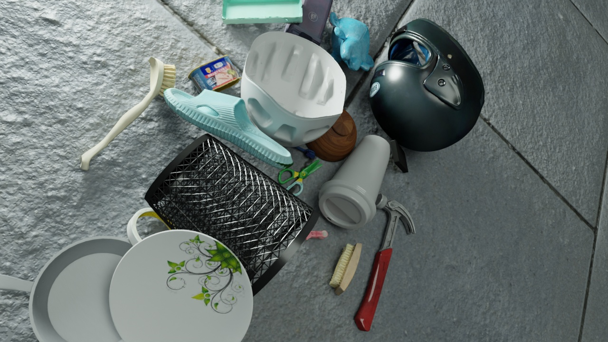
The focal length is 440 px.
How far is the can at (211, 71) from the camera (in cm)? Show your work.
Edges: (195, 85), (235, 67)
True span across the view ≈ 9.6 cm
Span in pixels = √((235 − 195)² + (85 − 67)²) = 44 px
Depth = focal length × true span ÷ span in pixels = 440 × 9.6 ÷ 44 = 96.0 cm
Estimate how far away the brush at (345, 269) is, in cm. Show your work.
Edges: (357, 243), (336, 294)
True span across the view ≈ 12.1 cm
Span in pixels = √((357 − 336)² + (294 − 243)²) = 55 px
Depth = focal length × true span ÷ span in pixels = 440 × 12.1 ÷ 55 = 96.8 cm
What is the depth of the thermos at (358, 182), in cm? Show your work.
Edges: (389, 144), (325, 218)
True span across the view ≈ 22.6 cm
Span in pixels = √((389 − 325)² + (218 − 144)²) = 98 px
Depth = focal length × true span ÷ span in pixels = 440 × 22.6 ÷ 98 = 101.5 cm
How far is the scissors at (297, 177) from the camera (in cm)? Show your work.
Edges: (319, 159), (293, 194)
True span across the view ≈ 10.0 cm
Span in pixels = √((319 − 293)² + (194 − 159)²) = 44 px
Depth = focal length × true span ÷ span in pixels = 440 × 10.0 ÷ 44 = 100.0 cm
